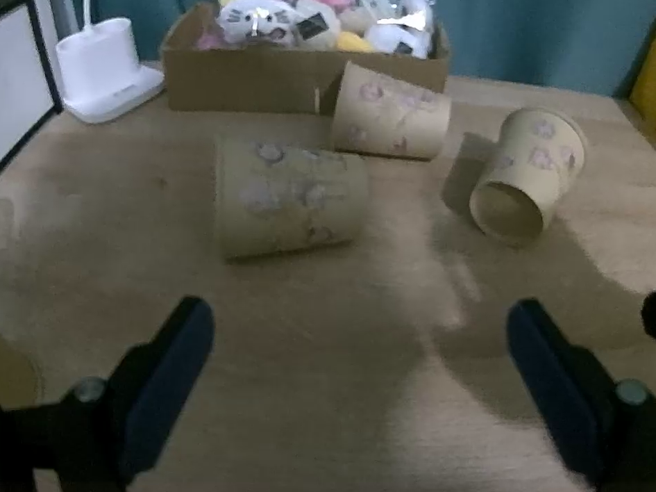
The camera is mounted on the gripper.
Planning a pinch grasp on the paper cup at (391,117): how wide is it?
[A] 2 inches
[B] 6 inches
[C] 10 inches
[D] 4 inches
Answer: [A]
which of the white desk lamp at (106,80) and the paper cup at (391,117) does the camera see from farther away
[A] the white desk lamp
[B] the paper cup
Answer: [A]
how far between the white desk lamp at (106,80) and the paper cup at (391,117)
[A] 4 inches
[B] 7 inches
[C] 12 inches
Answer: [C]
real length of the paper cup at (391,117)?
[A] 2 inches
[B] 3 inches
[C] 7 inches
Answer: [B]
